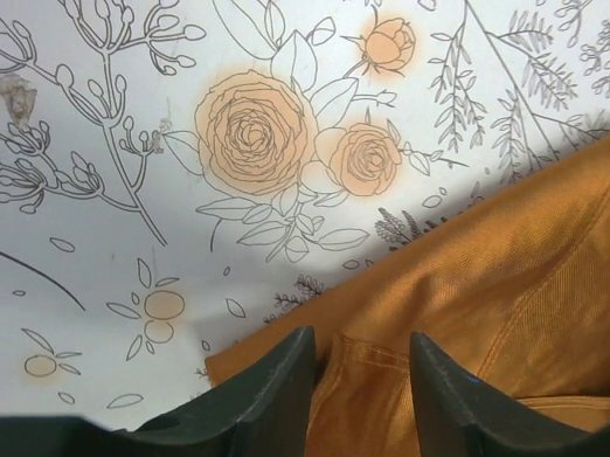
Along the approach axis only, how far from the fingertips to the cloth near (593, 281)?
approx. 3.0 inches
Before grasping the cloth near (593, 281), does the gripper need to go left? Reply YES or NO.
NO
